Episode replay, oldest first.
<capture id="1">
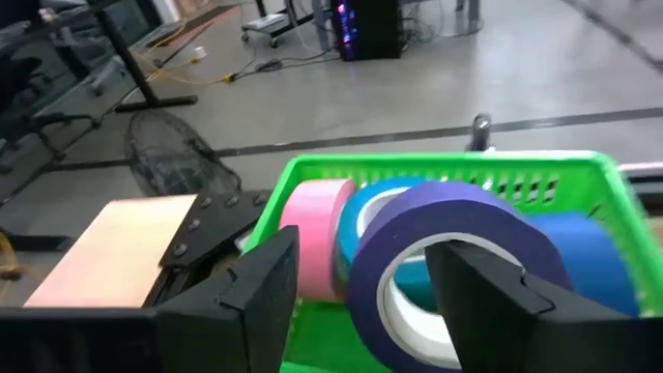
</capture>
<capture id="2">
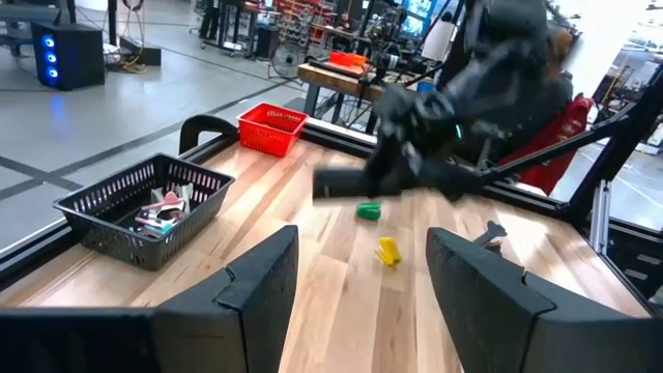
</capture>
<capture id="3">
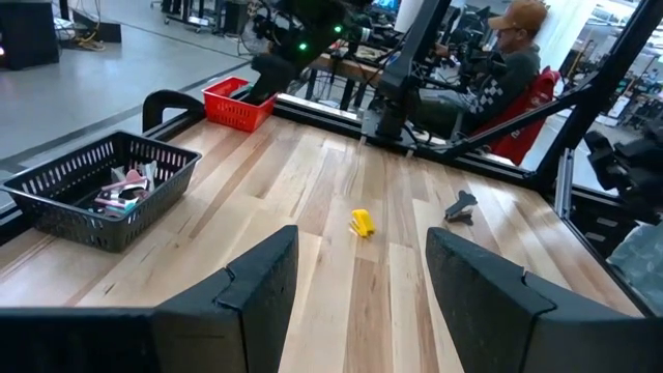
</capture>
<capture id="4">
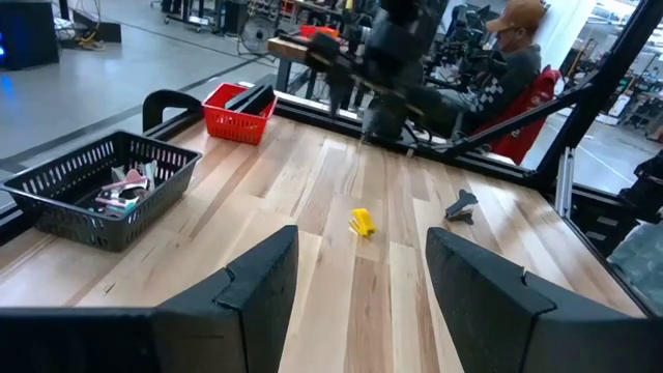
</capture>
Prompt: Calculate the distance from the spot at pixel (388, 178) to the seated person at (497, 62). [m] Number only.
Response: 1.38

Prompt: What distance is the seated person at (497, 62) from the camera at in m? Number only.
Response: 1.64

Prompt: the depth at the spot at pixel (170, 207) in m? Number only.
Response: 0.40

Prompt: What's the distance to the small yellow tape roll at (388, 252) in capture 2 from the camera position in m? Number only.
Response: 0.45

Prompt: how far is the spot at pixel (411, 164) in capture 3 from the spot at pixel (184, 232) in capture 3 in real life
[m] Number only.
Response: 0.48

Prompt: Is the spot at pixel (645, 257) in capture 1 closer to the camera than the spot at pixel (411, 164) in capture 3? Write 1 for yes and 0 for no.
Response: 1

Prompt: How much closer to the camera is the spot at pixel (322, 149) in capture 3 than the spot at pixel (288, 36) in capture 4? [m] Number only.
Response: 1.14

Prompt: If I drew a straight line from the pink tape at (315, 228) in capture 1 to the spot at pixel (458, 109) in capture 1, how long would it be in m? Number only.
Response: 1.95

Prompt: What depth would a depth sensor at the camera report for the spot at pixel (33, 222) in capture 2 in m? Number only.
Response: 1.47

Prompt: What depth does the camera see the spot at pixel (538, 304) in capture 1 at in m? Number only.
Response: 0.06

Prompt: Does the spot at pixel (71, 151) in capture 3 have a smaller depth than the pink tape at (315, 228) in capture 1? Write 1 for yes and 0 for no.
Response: 0

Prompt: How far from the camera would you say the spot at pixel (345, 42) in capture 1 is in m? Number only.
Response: 2.55

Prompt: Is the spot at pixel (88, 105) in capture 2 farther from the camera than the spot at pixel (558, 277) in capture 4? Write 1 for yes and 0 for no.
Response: 1

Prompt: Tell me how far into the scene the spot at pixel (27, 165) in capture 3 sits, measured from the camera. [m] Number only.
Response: 1.66

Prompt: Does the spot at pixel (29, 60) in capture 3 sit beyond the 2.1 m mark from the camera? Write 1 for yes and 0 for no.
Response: 1

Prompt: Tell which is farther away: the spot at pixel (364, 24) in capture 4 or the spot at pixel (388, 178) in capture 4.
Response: spot at pixel (364, 24) in capture 4

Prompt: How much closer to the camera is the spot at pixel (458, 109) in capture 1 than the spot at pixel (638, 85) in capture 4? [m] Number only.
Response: 2.29

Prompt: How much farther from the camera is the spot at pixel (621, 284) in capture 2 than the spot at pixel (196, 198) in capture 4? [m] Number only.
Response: 0.13

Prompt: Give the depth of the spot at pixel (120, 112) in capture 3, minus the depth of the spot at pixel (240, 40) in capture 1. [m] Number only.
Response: -1.15

